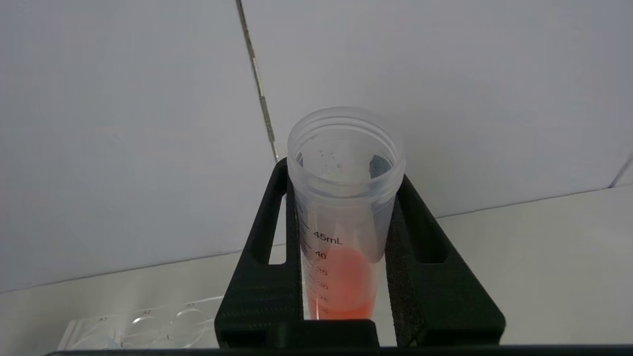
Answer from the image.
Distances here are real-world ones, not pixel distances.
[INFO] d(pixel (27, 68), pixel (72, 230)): 18.5 cm.
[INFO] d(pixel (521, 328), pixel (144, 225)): 39.6 cm.
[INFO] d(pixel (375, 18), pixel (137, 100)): 19.4 cm.
